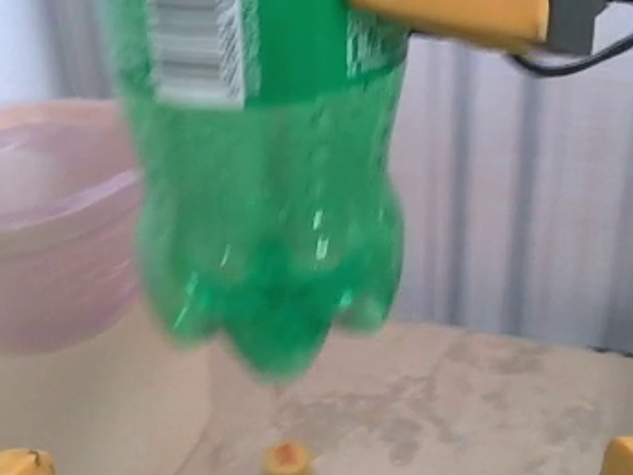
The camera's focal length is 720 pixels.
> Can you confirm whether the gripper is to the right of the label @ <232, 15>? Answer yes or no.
Yes
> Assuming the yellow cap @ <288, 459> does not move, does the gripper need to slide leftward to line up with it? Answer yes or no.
Yes
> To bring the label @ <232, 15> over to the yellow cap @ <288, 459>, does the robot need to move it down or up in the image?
Down
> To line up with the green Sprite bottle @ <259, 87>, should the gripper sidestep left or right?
Left
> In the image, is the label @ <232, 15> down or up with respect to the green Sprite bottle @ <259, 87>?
Up
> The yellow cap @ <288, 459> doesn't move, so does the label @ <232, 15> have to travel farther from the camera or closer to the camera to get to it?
Farther
